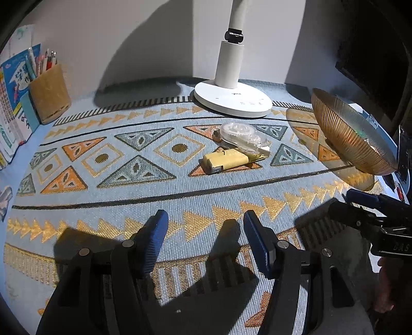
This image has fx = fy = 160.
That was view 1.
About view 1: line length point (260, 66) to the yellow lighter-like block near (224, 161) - 33 cm.
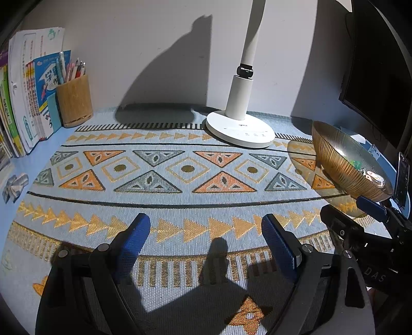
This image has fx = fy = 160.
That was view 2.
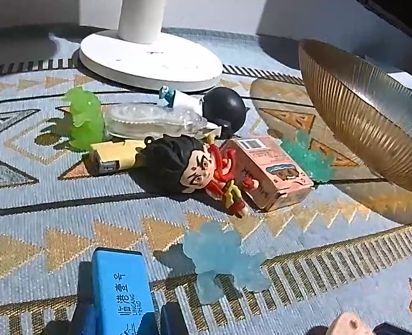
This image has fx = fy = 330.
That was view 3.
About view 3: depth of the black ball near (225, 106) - 25 cm.
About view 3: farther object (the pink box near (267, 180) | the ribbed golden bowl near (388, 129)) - The ribbed golden bowl.
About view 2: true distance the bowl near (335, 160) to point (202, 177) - 22 cm.
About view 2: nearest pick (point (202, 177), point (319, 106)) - Point (202, 177).
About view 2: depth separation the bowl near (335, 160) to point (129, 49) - 6 cm.
